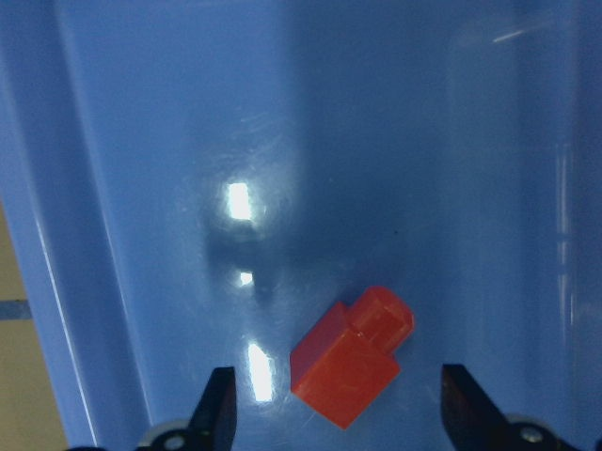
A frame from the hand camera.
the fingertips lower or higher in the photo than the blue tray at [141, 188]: Lower.
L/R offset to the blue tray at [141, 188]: Left 86 millimetres.
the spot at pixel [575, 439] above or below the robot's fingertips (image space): Below.
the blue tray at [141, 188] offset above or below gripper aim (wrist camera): Up 70 millimetres.
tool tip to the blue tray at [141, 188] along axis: 44 millimetres.
